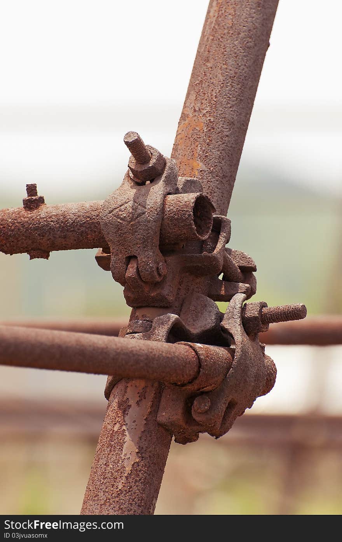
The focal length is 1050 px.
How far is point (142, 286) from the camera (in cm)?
70.6
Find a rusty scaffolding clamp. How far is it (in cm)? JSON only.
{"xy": [152, 277], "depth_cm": 69.7}
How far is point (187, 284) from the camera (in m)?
0.74
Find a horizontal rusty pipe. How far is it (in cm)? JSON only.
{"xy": [186, 218], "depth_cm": 68.1}
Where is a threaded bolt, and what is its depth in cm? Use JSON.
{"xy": [283, 313], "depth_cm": 70.6}
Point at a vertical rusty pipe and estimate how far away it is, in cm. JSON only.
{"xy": [128, 453], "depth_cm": 69.8}
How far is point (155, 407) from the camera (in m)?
0.70
